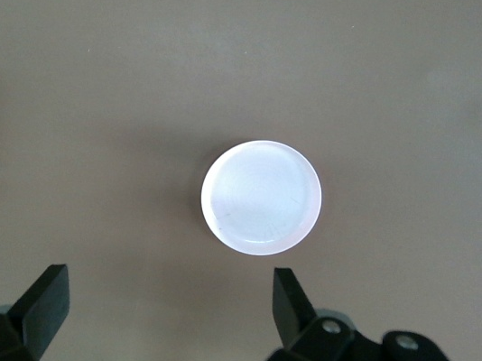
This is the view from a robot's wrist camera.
the white plate at 262,188 less than 200 mm from the end effector fingertips
=> no
